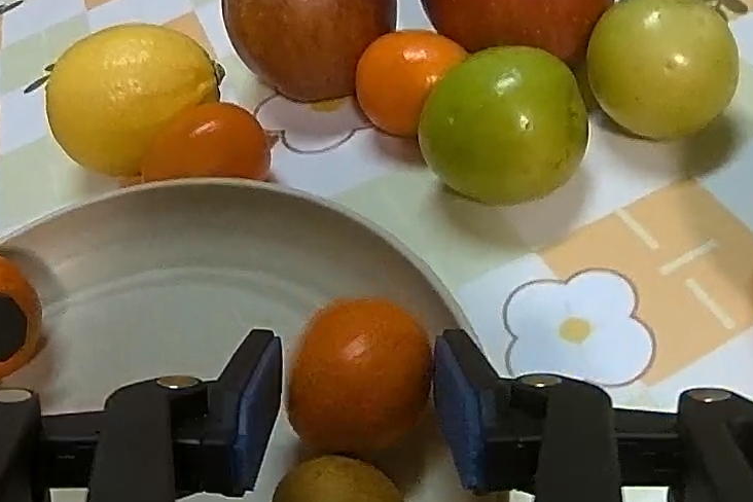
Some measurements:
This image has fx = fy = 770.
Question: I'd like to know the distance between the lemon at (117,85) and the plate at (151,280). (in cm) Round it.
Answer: 7 centimeters

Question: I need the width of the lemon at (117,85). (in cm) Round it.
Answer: 6 centimeters

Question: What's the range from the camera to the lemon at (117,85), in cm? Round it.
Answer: 25 centimeters

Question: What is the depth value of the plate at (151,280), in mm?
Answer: 232 millimeters

